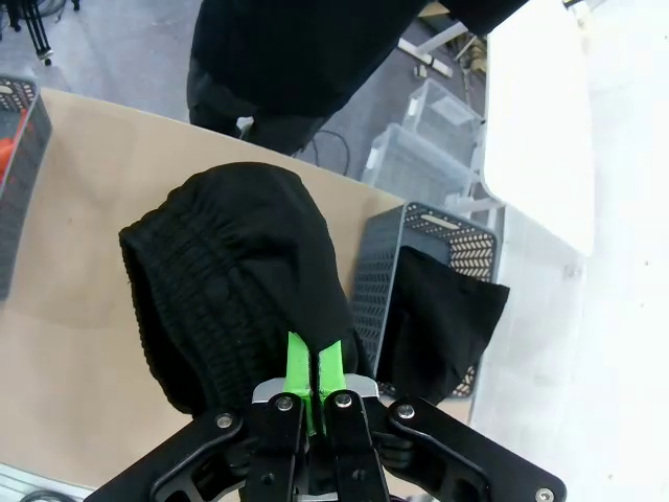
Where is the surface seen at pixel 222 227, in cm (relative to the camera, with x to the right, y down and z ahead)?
(-4.6, -1.3, 15.1)

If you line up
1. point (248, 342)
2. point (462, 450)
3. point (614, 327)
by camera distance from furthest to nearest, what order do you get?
1. point (614, 327)
2. point (248, 342)
3. point (462, 450)

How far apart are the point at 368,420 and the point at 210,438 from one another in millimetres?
44

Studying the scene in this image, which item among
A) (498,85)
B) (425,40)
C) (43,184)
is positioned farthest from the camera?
(425,40)

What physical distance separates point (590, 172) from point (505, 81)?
20.16 inches

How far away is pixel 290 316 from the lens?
136mm

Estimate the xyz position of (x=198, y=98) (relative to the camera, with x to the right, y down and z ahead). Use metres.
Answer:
(-0.308, -0.359, 0.770)

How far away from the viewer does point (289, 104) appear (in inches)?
27.07

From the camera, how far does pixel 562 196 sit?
3.266 feet

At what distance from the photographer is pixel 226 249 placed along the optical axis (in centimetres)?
14.8

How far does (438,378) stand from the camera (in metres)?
0.500

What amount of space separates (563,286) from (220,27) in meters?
1.756

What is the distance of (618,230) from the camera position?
1384 millimetres

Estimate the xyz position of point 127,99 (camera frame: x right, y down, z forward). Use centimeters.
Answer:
(-81.9, -62.5, 125.7)

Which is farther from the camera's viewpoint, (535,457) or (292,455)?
(535,457)

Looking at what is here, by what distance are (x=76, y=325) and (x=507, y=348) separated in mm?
1896

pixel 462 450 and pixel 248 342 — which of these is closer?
pixel 462 450

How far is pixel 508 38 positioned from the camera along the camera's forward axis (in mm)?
940

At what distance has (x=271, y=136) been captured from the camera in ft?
2.773

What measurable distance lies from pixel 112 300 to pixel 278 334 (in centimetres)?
45.4

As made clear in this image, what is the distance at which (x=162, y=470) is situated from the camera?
75mm

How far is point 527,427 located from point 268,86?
5.888ft

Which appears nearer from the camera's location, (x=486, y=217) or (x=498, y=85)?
(x=498, y=85)
